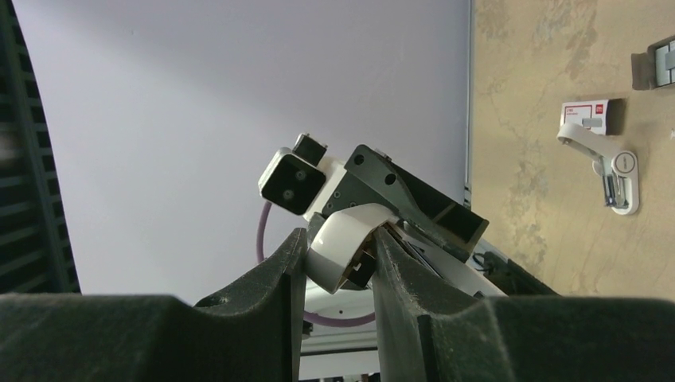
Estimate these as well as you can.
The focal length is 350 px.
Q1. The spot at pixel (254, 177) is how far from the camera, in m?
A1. 0.789 m

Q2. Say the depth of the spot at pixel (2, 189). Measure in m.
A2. 1.759 m

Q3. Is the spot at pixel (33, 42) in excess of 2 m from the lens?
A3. no

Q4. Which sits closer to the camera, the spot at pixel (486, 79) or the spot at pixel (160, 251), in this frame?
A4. the spot at pixel (486, 79)

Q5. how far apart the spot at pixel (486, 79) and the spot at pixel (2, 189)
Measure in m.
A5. 2.318 m

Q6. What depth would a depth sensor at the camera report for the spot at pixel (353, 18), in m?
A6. 0.727 m

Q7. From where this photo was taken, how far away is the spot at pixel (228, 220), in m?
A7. 0.808 m

